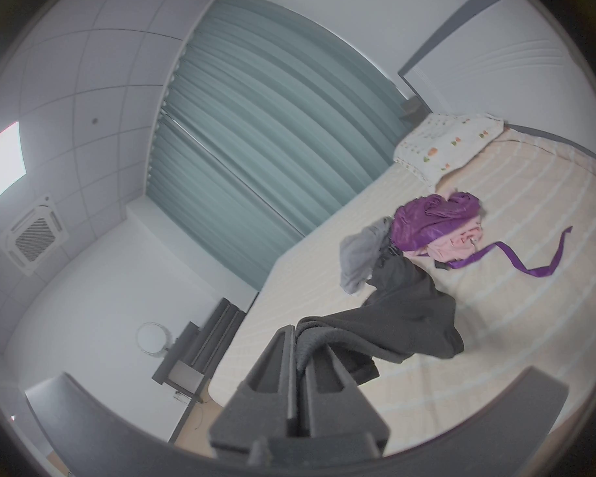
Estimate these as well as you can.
> How do the spot at pixel (x=386, y=155) and the spot at pixel (x=179, y=239) compare, which is closer to the camera?
When the spot at pixel (x=386, y=155) and the spot at pixel (x=179, y=239) are compared by distance to the camera, the closer is the spot at pixel (x=386, y=155).
> Tell me the depth offset from the spot at pixel (x=408, y=171) to the spot at pixel (x=305, y=122). Use metres.
In this image, the spot at pixel (x=305, y=122) is behind the spot at pixel (x=408, y=171) by roughly 0.52 m.
> the depth at the spot at pixel (x=230, y=330), in metres?
The z-distance from the camera to the spot at pixel (x=230, y=330) is 2.35 m.
> Which lies at a shorter distance from the camera: the spot at pixel (x=320, y=132) or the spot at pixel (x=186, y=368)?
In the comparison between the spot at pixel (x=320, y=132) and the spot at pixel (x=186, y=368), the closer to the camera is the spot at pixel (x=320, y=132).
> What distance is there between the spot at pixel (x=386, y=155) and the spot at pixel (x=179, y=239), in metres?
The spot at pixel (x=386, y=155) and the spot at pixel (x=179, y=239) sit about 3.14 m from each other.
